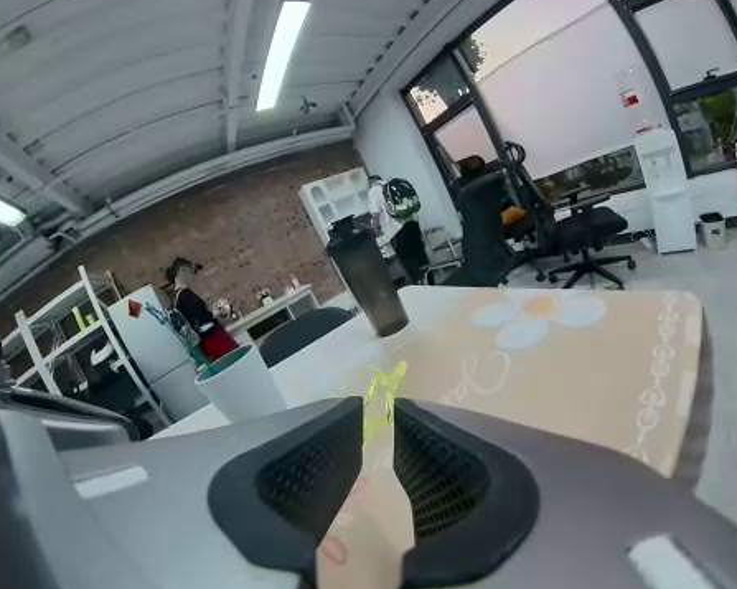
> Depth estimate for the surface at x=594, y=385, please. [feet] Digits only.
0.5
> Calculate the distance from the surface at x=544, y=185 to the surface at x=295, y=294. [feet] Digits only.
9.6
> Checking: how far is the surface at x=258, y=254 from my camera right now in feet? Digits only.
9.9
